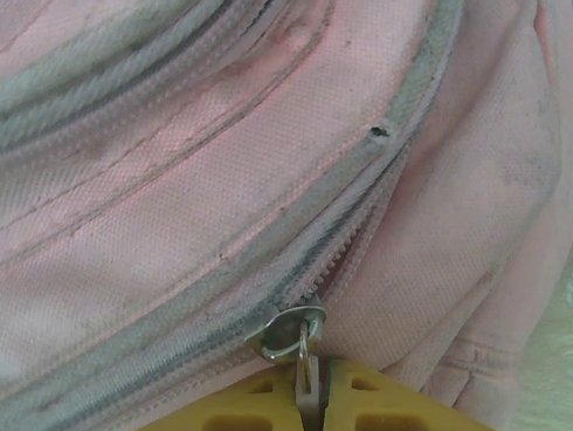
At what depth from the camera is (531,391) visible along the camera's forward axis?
0.150 m

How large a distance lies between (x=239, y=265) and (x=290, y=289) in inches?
0.43

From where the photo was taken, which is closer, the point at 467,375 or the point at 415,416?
the point at 415,416

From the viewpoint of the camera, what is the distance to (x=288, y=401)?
0.075m

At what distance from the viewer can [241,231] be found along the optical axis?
0.088 metres

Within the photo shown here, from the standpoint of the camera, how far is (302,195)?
0.284ft

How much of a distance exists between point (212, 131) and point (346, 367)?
53mm

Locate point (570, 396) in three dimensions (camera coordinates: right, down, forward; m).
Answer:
(0.095, 0.060, 0.147)

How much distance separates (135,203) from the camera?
0.306 ft

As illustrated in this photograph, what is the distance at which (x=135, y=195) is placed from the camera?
0.093 metres

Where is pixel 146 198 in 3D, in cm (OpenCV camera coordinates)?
(-2.7, -0.3, 9.3)

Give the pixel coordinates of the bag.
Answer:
(236, 154)

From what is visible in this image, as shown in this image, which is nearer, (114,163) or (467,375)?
(114,163)

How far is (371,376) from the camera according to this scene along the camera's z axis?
3.28 inches

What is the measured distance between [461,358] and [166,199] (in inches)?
3.49

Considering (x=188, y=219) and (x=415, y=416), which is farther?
(x=188, y=219)

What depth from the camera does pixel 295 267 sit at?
0.089 metres
